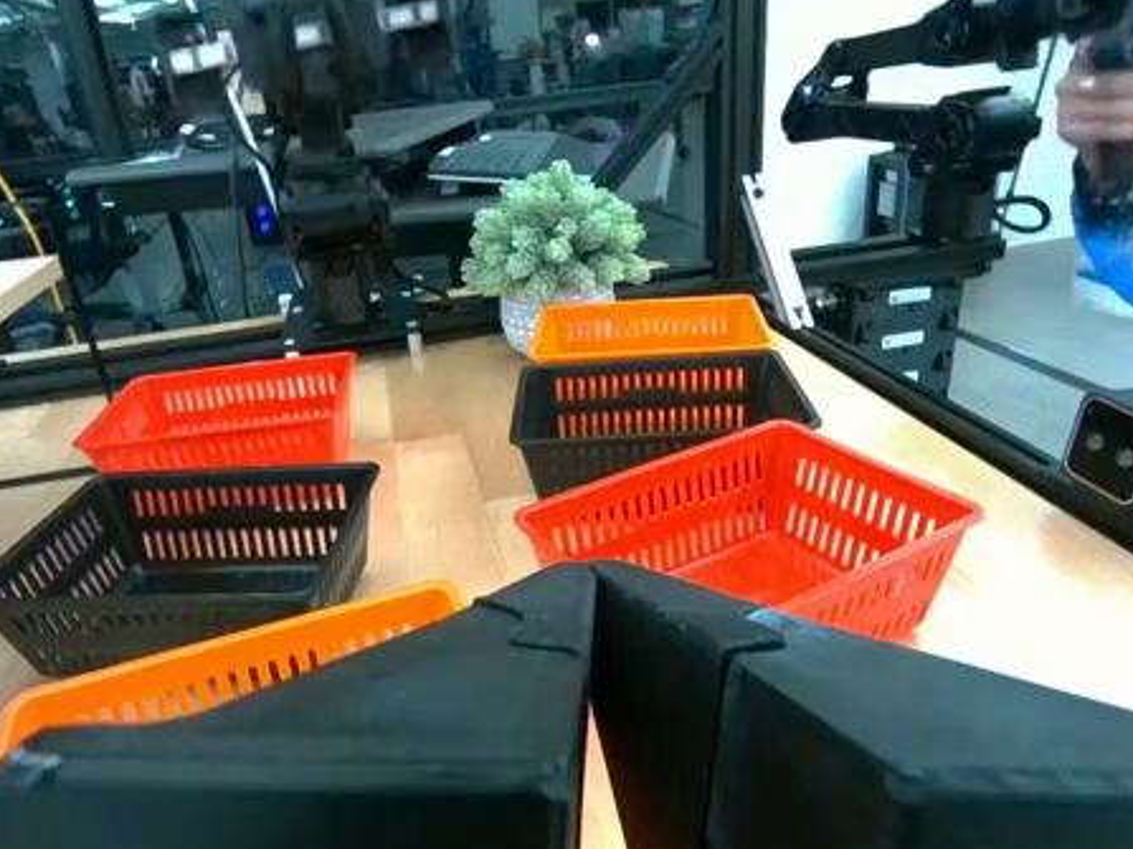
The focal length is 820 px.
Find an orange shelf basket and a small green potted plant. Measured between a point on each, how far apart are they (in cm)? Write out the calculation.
Orange shelf basket: pixel (634, 330), depth ≈ 58.0 cm
Small green potted plant: pixel (561, 234), depth ≈ 59.4 cm
Difference in the image plane ≈ 8.8 cm
Depth difference = 59.4 − 58.0 = 1.4 cm
Total distance = √(difference in the image plane² + depth difference²) = √(8.8² + 1.4²) = 8.9 cm
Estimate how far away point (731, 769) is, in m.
0.061
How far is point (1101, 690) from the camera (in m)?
0.301
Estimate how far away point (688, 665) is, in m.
0.068
